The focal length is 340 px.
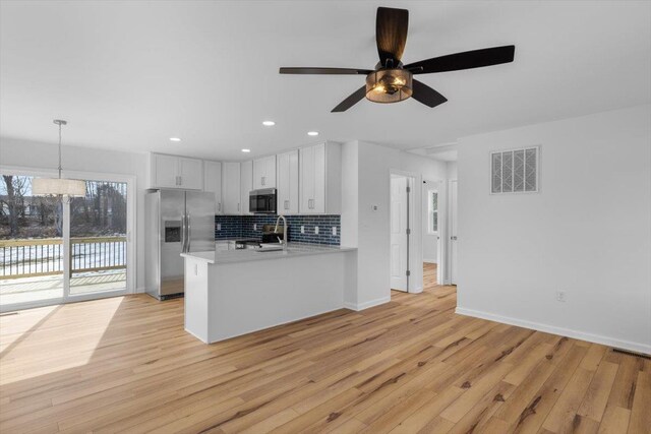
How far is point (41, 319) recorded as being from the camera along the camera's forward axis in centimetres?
441

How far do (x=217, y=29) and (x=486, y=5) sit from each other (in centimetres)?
150

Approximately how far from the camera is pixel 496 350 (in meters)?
3.44

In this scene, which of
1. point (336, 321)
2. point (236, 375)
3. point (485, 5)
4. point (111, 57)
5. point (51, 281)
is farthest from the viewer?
point (51, 281)

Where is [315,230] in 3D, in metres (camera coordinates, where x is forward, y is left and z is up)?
(5.60, 0.16, -0.22)

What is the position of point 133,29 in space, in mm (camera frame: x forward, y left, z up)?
(2006, 1126, 1099)

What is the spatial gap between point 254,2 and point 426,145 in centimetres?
395

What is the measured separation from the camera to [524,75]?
2.62m

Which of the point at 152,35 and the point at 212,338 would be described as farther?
the point at 212,338

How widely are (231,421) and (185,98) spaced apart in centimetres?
267

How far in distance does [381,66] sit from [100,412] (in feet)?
9.48

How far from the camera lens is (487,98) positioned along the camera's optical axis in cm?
312

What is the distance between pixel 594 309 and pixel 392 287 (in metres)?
3.12

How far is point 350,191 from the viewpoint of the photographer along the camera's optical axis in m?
4.99

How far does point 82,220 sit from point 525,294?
6.50 m

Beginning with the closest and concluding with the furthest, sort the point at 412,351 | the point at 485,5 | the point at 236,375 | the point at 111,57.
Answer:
the point at 485,5, the point at 111,57, the point at 236,375, the point at 412,351

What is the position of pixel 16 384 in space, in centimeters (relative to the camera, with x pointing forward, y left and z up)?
(273, 247, -134)

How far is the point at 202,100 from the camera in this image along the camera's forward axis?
3178 mm

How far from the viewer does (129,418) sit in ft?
7.47

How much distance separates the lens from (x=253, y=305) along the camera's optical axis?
396 centimetres

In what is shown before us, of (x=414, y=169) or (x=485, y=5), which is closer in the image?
(x=485, y=5)

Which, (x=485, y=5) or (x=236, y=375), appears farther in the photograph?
(x=236, y=375)

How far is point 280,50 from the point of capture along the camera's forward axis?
2232 millimetres
